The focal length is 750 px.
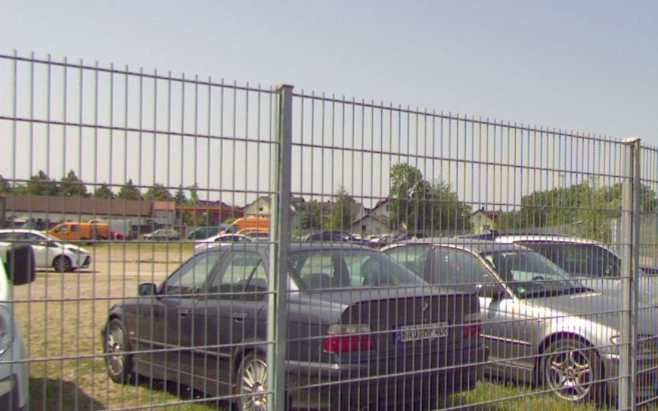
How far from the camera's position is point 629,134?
4.42 metres

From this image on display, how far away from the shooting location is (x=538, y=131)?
405 cm

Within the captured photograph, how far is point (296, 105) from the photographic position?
3.22 m

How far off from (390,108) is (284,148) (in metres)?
0.56

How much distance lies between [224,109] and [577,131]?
7.15 feet

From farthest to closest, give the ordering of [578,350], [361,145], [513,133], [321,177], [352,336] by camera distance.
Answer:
[578,350], [352,336], [513,133], [361,145], [321,177]

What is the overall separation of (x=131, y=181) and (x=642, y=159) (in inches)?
124

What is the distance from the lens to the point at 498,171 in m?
3.83

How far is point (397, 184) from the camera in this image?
11.4ft

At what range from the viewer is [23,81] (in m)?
2.73

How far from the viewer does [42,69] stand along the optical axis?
108 inches

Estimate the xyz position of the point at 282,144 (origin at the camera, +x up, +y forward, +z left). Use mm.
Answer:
(242, 3184, 185)

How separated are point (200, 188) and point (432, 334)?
2.75m

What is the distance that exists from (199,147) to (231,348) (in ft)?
9.76

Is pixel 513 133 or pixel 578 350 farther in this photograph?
pixel 578 350

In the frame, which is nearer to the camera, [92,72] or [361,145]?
[92,72]

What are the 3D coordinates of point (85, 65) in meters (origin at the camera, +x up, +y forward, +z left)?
(0.48, 2.84, 0.86)

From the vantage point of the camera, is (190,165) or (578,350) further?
(578,350)

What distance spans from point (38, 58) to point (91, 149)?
1.14 feet

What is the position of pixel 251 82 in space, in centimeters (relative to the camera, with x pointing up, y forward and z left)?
(47, 307, 30)

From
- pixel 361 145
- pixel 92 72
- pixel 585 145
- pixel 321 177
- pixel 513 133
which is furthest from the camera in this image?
pixel 585 145

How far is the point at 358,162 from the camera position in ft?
11.0

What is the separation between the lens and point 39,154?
2.75 m
